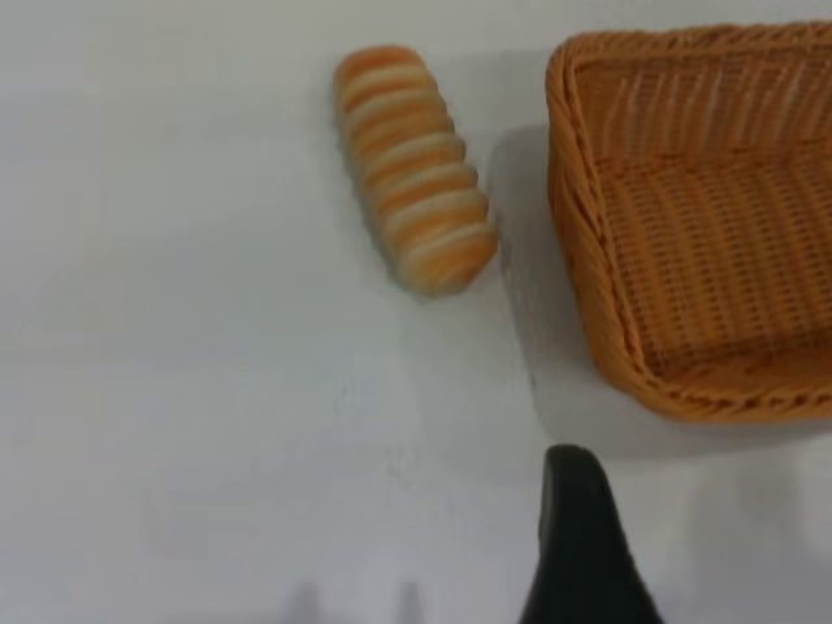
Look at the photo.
Using the camera axes x forward, y right, z down, what are the x, y, z coordinates of the bread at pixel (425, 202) in centimetres?
(41.7, 0.0, -6.3)
